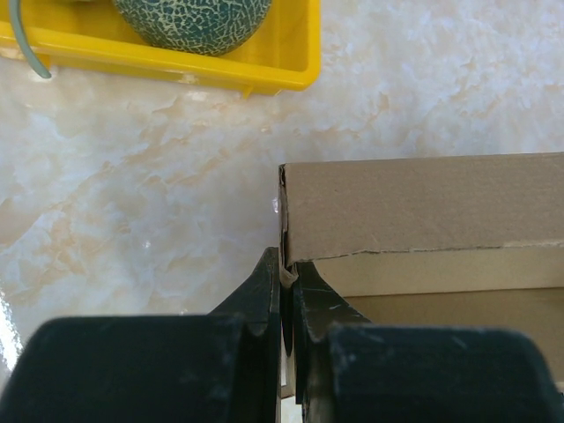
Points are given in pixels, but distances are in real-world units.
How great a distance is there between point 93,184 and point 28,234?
57mm

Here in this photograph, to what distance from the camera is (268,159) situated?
317 mm

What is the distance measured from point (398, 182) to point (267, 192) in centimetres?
20.2

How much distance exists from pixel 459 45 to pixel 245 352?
47.2 cm

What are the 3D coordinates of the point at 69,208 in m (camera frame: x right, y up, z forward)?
(-0.166, 0.003, 0.260)

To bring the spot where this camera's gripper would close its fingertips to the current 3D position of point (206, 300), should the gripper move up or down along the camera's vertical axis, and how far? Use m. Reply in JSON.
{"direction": "down", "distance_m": 0.055}

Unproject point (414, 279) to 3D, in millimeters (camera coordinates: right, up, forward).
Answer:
(67, -36, 180)

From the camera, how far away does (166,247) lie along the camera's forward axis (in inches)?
11.12

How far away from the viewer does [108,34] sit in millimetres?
274

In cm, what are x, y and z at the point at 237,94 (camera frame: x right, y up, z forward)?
(-4.4, 10.6, 31.0)

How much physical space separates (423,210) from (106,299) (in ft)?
0.821

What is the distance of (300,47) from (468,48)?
0.833 feet

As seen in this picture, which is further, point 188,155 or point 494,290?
point 188,155

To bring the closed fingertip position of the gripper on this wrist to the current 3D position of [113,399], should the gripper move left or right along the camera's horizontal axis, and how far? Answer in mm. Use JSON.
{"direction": "left", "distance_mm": 16}

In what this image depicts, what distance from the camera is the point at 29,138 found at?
0.254m

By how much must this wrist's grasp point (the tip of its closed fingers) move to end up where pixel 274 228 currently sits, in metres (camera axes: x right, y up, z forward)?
(-0.012, 0.004, 0.165)

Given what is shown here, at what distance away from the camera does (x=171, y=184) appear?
0.287 meters

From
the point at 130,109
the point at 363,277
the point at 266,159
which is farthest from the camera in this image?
the point at 266,159

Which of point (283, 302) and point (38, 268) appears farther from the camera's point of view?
point (38, 268)

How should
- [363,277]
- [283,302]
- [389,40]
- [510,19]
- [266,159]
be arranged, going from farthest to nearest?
[510,19] > [389,40] > [266,159] > [363,277] > [283,302]

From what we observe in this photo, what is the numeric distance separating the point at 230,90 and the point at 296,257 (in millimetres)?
249

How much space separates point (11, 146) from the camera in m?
0.250

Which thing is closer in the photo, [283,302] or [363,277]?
[283,302]

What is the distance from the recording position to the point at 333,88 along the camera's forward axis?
344 millimetres

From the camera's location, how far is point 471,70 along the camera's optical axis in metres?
0.410

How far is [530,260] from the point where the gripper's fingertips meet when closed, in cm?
12.5

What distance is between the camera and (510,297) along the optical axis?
7.35 inches
